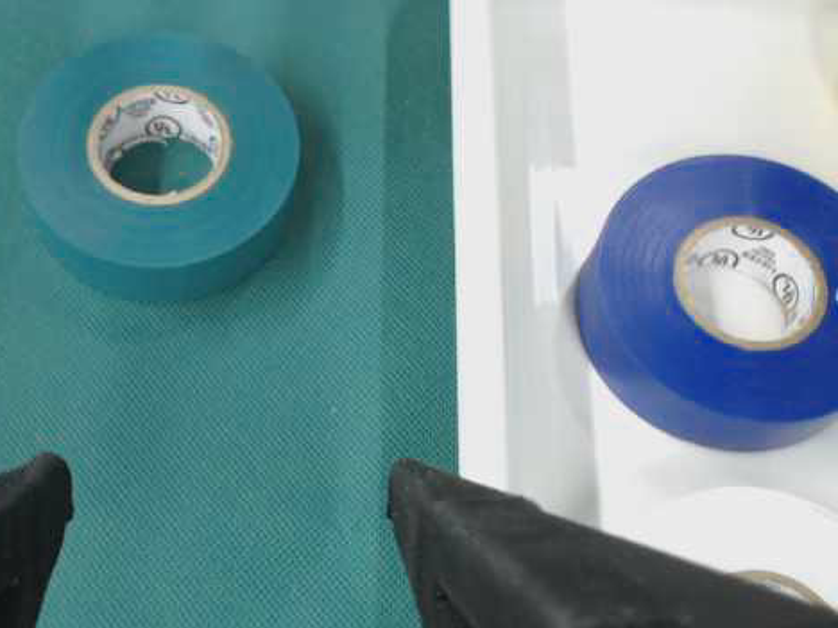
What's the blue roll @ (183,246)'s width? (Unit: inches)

2.8 inches

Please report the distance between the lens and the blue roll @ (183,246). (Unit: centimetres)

28.9 centimetres

